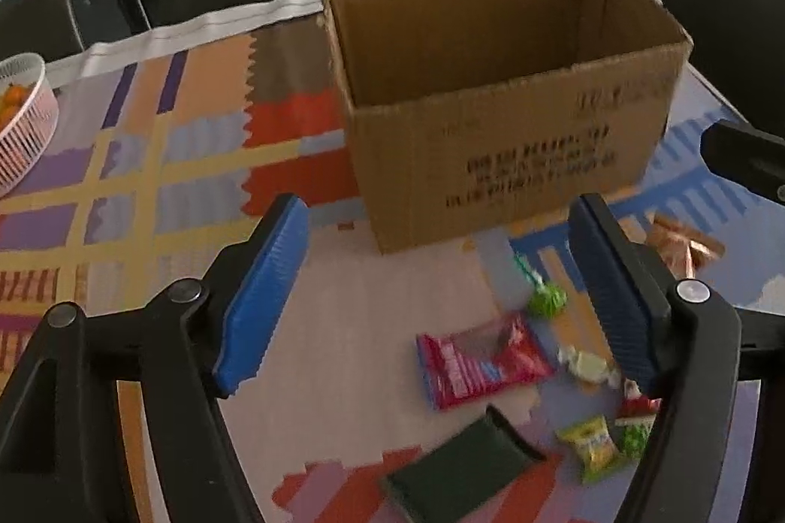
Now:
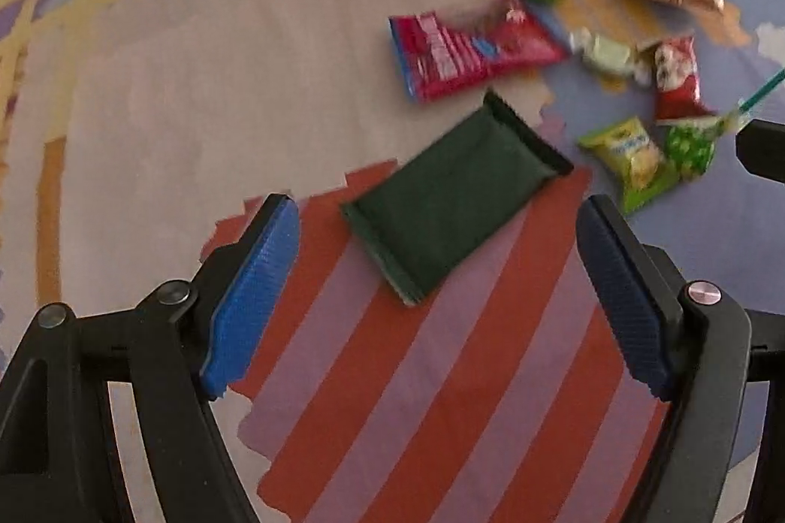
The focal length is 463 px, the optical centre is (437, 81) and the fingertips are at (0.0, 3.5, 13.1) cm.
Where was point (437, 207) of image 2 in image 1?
[449, 482]
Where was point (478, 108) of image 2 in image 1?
[482, 416]
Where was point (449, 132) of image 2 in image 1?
[460, 433]
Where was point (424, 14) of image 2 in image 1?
[444, 340]
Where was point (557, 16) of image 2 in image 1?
[552, 330]
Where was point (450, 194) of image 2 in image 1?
[459, 474]
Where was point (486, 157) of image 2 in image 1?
[486, 451]
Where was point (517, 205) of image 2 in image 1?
[506, 481]
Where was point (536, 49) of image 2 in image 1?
[530, 369]
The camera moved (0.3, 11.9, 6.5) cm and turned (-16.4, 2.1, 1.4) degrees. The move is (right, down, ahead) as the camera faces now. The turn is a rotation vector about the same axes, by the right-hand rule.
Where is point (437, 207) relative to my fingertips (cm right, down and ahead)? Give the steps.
Match in image 1: (449, 482)
Lens distortion: too large to triangulate
Depth by eye ≈ 18.5 cm
Right of the camera ≈ 0.0 cm
Down from the camera ≈ 5.2 cm
From the fingertips = (right, down, depth) - fingertips = (0.0, 5.2, 18.5) - (0.0, 3.5, 13.1) = (0.0, 1.7, 5.4) cm
Between the fingers? no
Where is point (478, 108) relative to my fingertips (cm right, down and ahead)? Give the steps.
Match in image 1: (482, 416)
Lens distortion: too large to triangulate
Depth by eye ≈ 21.1 cm
Right of the camera = (x - centre x) · depth / focal length = (478 - 437) · 21.1 / 463 = 1.9 cm
Down from the camera = (y - centre y) · depth / focal length = (108 - 81) · 21.1 / 463 = 1.2 cm
From the fingertips = (right, down, depth) - fingertips = (1.9, 1.2, 21.1) - (0.0, 3.5, 13.1) = (1.9, -2.3, 8.0) cm
Between the fingers? no
